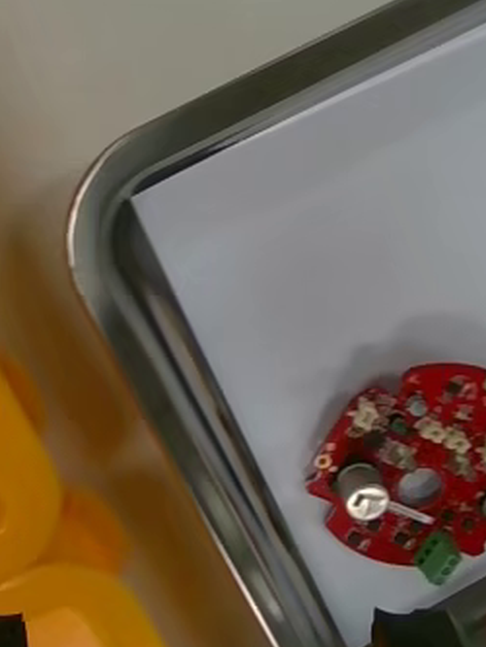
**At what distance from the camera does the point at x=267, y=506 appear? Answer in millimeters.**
301 mm

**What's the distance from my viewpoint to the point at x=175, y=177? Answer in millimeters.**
260 mm

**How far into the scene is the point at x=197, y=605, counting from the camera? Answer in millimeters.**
310 mm

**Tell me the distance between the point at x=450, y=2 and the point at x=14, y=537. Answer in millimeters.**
207 mm

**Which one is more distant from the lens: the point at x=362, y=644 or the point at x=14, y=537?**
the point at x=362, y=644

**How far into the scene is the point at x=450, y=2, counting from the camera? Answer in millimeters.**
238 mm

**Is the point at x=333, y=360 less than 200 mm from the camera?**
no

